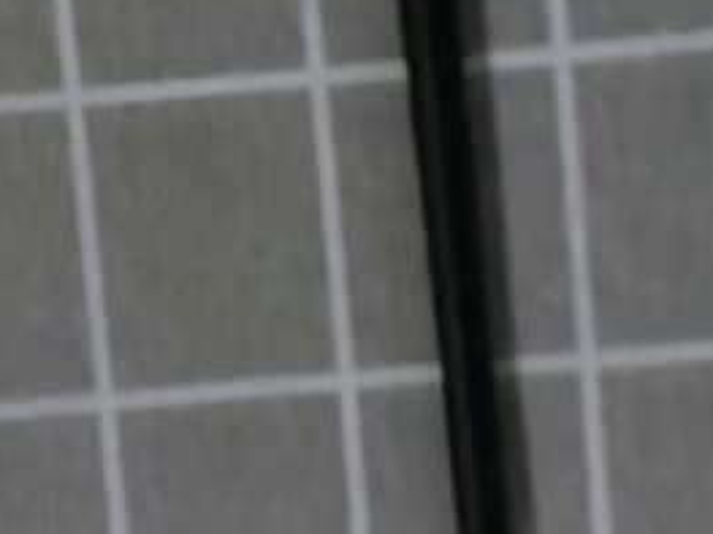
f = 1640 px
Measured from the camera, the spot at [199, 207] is 32 centimeters away.
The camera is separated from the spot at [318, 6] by 32 centimeters.
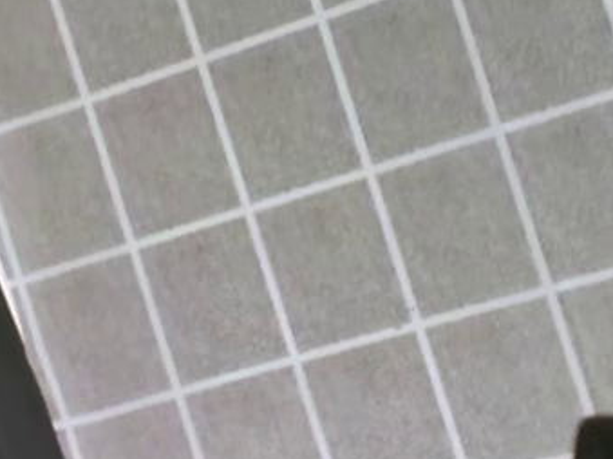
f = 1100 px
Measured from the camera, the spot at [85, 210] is 33 centimeters away.
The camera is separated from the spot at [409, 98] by 31 centimeters.
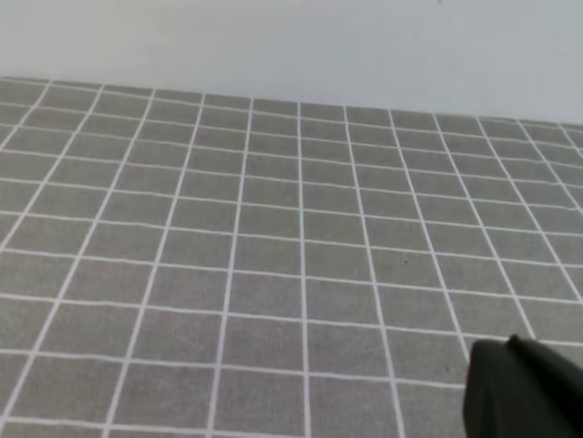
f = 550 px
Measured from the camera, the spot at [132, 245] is 35 centimeters away.
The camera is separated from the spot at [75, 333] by 28 centimeters.
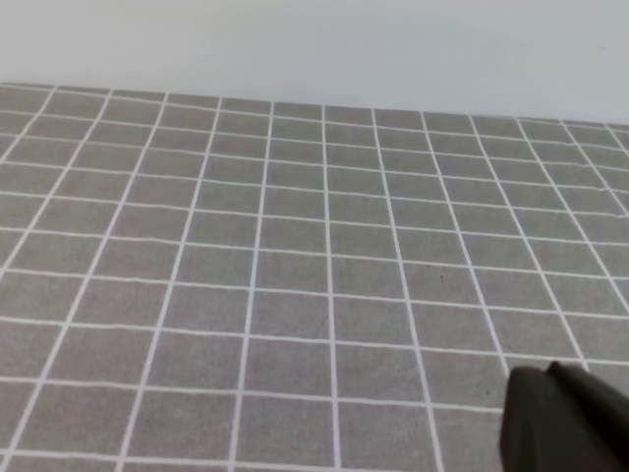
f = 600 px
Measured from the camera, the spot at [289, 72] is 54 centimeters away.
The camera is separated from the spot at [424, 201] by 45 centimeters.
